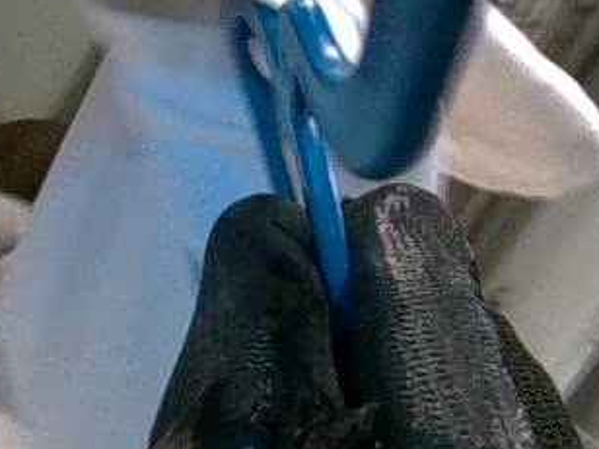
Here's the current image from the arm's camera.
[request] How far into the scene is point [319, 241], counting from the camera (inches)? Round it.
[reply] 3
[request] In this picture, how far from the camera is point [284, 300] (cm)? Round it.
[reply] 7
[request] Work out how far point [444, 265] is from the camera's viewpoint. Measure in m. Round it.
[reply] 0.07
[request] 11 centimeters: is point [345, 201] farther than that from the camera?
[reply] no
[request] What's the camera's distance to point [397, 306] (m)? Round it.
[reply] 0.07
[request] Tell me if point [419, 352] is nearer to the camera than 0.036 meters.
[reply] no
